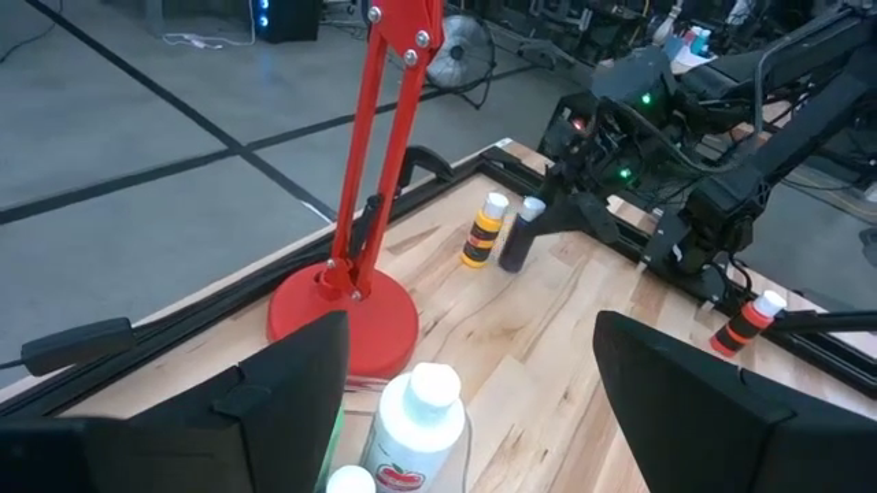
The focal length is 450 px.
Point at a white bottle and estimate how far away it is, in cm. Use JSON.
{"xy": [418, 423], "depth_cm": 23.6}
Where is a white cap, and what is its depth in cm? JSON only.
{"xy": [769, 303], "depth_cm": 53.2}
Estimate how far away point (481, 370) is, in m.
0.459
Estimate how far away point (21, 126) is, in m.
1.858
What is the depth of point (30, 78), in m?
2.148
